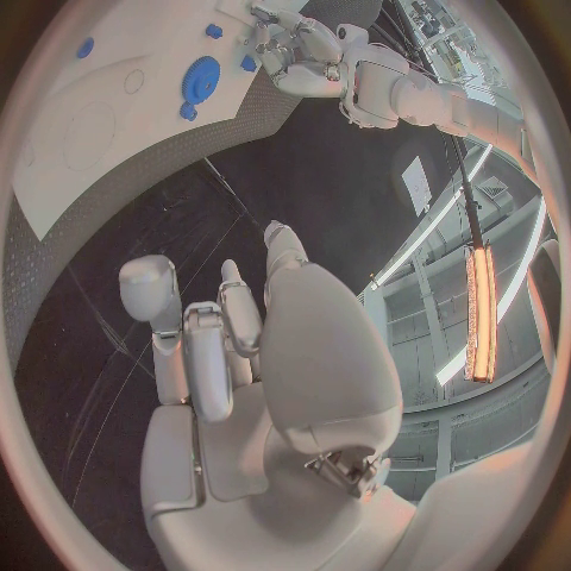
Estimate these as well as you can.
range the spot at pixel [223, 232] to the spot at pixel [358, 188] (cm): 84.0
the spot at pixel [391, 181] depth (from camera) (cm): 81.6
the spot at pixel [223, 232] depth value (cm): 82.7
range the spot at pixel [183, 263] to the spot at pixel [382, 313] (cm): 252.7
the spot at pixel [382, 313] depth from viewpoint (cm): 214.3
the spot at pixel [183, 263] depth value (cm): 68.0
